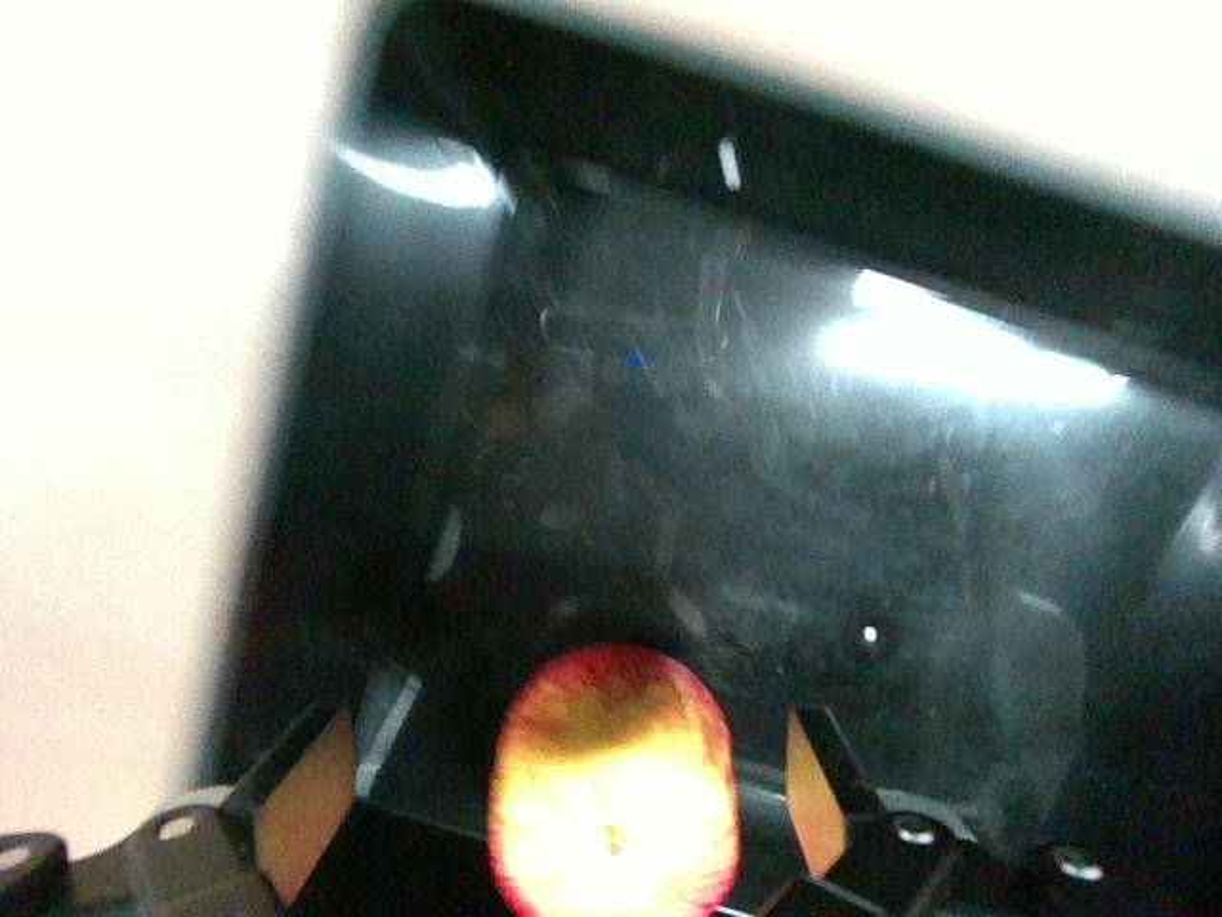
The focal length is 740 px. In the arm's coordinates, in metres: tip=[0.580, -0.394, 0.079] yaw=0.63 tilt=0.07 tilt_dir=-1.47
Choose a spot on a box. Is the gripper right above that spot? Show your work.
Box: pixel (764, 478)
Spot straight below the gripper: (586, 661)
Gap right in the picture ~ 0.054 m
Gap up in the picture ~ 0.047 m
Picture right, in the arm's axes = (cos(yaw), sin(yaw)) = (cos(0.63), sin(0.63)) = (0.808, 0.589)
Picture up, in the arm's axes = (-sin(yaw), cos(yaw)) = (-0.589, 0.808)
Move = gap right * picture right + gap up * picture up = 0.054 * (0.808, 0.589) + 0.047 * (-0.589, 0.808) = (0.016, 0.070) m
Goal = tip + move = (0.580, -0.394) + (0.016, 0.070) = (0.596, -0.324) m
Distance to move = sqrt(0.016**2 + 0.070**2) = 0.072 m
Lined up (within 0.02 m)? 0.072 >= 0.02, so no
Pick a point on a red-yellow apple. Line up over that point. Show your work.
Red-yellow apple: pixel (615, 780)
Spot straight below the gripper: (586, 661)
Gap right in the picture ~ 0.010 m
Gap up in the picture ~ -0.017 m
Picture right, in the arm's axes = (cos(yaw), sin(yaw)) = (cos(0.63), sin(0.63)) = (0.808, 0.589)
Picture up, in the arm's axes = (-sin(yaw), cos(yaw)) = (-0.589, 0.808)
Move = gap right * picture right + gap up * picture up = 0.010 * (0.808, 0.589) + (-0.017) * (-0.589, 0.808) = (0.018, -0.008) m
Goal = tip + move = (0.580, -0.394) + (0.018, -0.008) = (0.598, -0.402) m
Distance to move = sqrt(0.018**2 + (-0.008)**2) = 0.01970 m
Lined up before the move (within 0.02 m)? 0.01970 < 0.02, so yes
